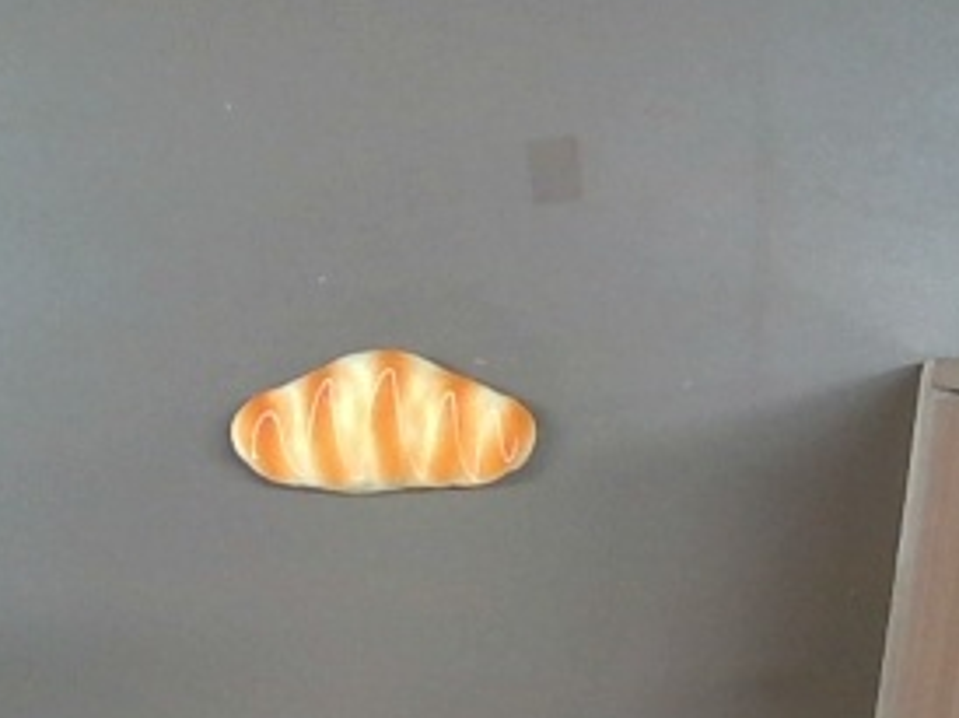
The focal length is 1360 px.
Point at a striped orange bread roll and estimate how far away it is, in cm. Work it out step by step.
Position in the image: (372, 418)
Endpoints: (232, 422), (533, 422)
Apparent span = 533 - 232 = 301 px
True span ~ 13.5 cm
Depth = focal length * true span / apparent span = 1360 * 13.5 / 301 = 61.0 cm
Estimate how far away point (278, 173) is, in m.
0.630
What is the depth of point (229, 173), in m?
0.631
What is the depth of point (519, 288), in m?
0.633
